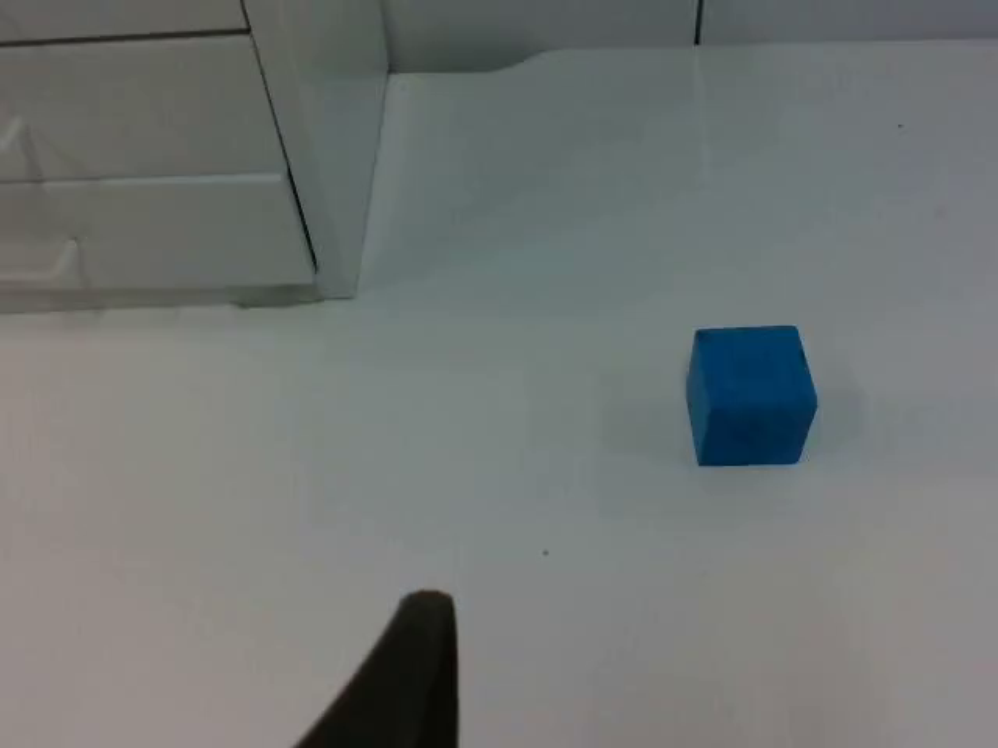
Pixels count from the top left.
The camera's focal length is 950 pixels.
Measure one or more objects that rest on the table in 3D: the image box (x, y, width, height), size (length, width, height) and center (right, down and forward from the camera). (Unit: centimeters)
- blue cube: [686, 326, 131, 140], [5.2, 4.9, 5.1], [12.0, 1.4, 46.7] cm

